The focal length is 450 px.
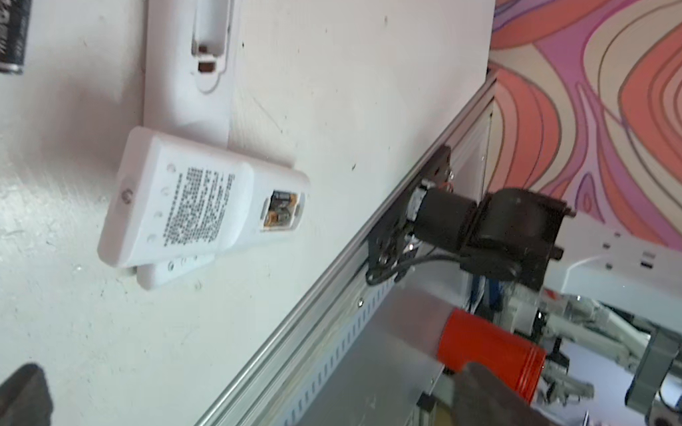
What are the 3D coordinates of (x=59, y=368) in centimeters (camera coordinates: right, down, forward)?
(-13.7, 7.1, 20.6)

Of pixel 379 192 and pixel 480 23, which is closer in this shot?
pixel 379 192

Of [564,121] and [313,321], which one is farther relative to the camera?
[564,121]

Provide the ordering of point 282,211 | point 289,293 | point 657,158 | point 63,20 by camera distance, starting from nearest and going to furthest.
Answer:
point 63,20 → point 282,211 → point 289,293 → point 657,158

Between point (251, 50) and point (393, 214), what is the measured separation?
29.6cm

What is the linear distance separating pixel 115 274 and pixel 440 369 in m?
0.87

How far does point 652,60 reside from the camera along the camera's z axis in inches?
25.30

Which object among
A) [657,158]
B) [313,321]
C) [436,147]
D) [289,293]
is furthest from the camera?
[657,158]

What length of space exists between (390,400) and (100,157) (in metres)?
0.64

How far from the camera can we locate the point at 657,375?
87.8 cm

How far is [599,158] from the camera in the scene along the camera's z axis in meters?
0.75

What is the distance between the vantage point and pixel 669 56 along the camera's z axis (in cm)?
63.1

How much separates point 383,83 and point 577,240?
220 mm

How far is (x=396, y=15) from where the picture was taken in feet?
1.29

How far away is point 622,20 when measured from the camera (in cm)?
63.1

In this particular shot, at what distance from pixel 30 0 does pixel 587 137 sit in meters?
0.77

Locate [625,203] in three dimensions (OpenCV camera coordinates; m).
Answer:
(0.409, -0.023, 0.770)

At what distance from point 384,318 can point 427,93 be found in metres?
0.27

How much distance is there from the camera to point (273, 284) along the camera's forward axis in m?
0.36

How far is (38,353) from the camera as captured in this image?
19.3 cm

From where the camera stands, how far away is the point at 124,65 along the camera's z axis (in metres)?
0.18

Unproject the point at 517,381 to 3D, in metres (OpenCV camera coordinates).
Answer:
(0.276, 0.251, 0.864)

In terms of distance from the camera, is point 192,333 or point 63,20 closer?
point 63,20
